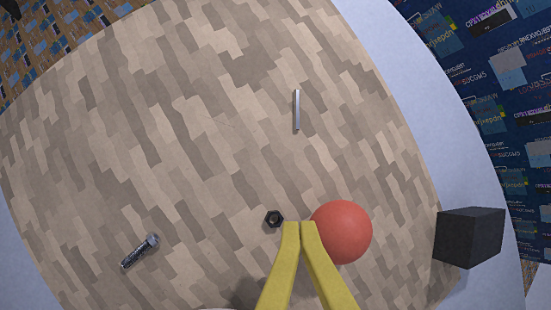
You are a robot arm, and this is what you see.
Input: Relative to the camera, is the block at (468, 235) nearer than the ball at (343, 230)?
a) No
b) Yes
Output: a
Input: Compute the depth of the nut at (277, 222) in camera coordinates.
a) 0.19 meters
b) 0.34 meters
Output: a
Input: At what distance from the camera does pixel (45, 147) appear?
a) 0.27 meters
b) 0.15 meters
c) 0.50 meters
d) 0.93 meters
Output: b
